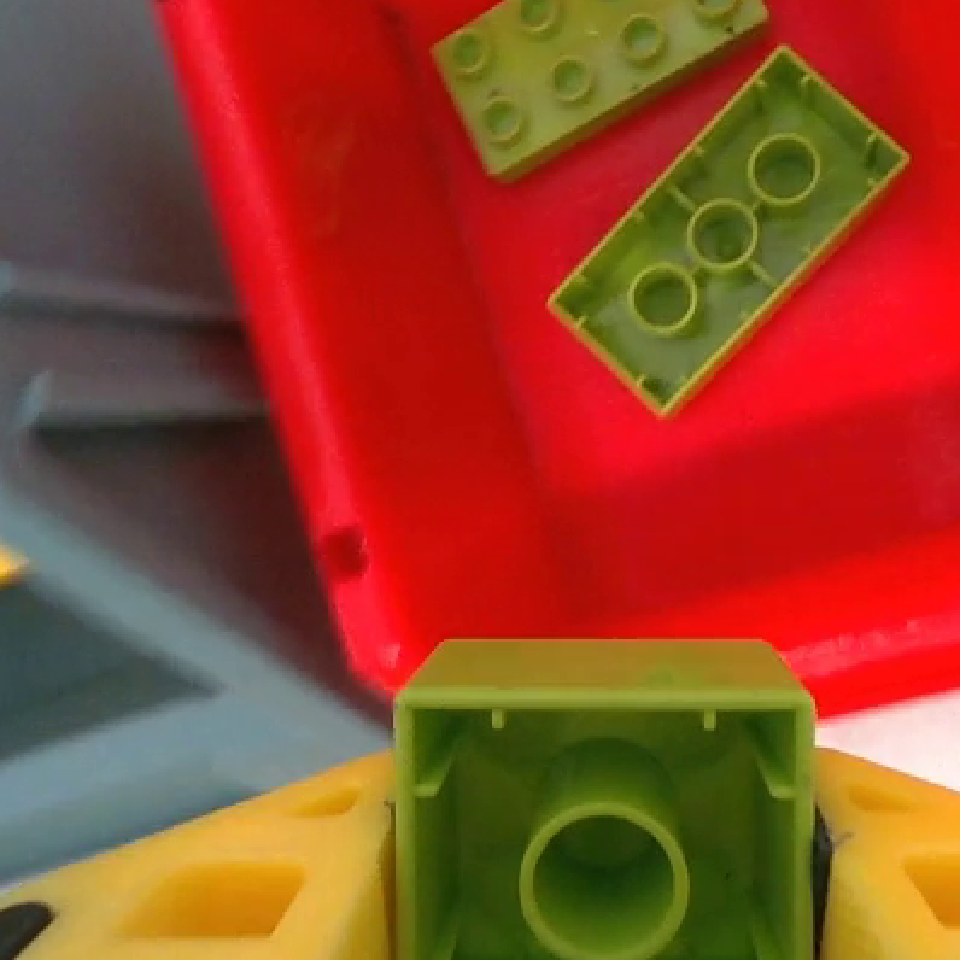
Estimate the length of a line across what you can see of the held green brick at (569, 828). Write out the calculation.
Actual size ≈ 3.2 cm
Edges: (394, 828), (816, 828)
Size in the image = 816 - 394 = 422 px
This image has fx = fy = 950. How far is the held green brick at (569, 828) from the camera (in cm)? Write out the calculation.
Depth = focal length × actual size / size in the image = 950 × 3.2 / 422 = 7.2 cm
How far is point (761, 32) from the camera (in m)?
0.187
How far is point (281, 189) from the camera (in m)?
0.139
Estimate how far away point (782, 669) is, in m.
0.079
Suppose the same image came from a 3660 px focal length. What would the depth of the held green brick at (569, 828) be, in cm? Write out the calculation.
Depth = focal length × actual size / size in the image = 3660 × 3.2 / 422 = 27.8 cm
